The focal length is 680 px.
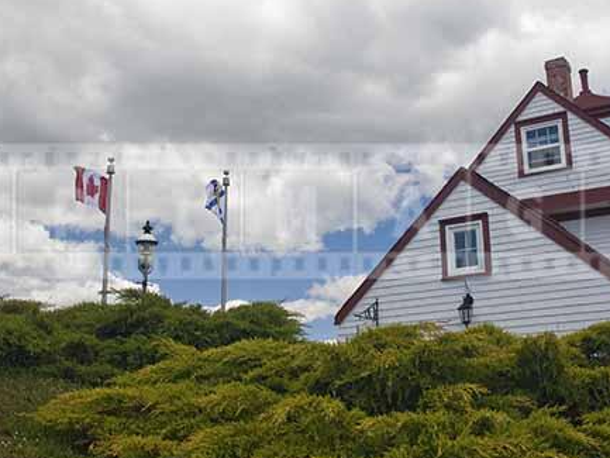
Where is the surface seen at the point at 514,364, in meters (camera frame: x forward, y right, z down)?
(6.79, 2.12, 1.37)

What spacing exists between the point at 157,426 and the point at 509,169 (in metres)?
12.6

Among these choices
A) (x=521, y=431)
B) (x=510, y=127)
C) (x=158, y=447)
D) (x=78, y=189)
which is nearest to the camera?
(x=521, y=431)

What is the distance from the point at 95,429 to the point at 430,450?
3945 millimetres

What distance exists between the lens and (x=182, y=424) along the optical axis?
6.91 meters

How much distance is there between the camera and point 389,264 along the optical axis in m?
14.6

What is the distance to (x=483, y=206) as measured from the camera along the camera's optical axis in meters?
13.6

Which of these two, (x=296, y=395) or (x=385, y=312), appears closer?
(x=296, y=395)

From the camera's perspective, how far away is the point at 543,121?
55.6ft

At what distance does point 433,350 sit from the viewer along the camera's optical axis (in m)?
6.63

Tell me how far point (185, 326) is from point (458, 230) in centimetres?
576

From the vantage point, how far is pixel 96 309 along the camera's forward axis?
45.2 feet

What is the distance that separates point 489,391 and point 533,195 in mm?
10850

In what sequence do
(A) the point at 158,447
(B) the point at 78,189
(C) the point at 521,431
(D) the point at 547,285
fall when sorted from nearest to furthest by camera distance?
(C) the point at 521,431
(A) the point at 158,447
(D) the point at 547,285
(B) the point at 78,189

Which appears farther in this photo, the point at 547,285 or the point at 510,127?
the point at 510,127

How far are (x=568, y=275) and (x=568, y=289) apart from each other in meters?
0.26

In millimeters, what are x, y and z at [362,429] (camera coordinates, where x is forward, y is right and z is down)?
(5690, 485, 1663)

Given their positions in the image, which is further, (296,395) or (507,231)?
(507,231)

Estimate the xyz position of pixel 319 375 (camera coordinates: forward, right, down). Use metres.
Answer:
(7.09, 0.15, 1.51)

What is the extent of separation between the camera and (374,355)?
6.84 m

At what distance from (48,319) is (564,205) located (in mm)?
11581

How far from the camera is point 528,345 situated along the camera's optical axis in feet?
21.9

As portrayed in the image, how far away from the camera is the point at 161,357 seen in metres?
11.7
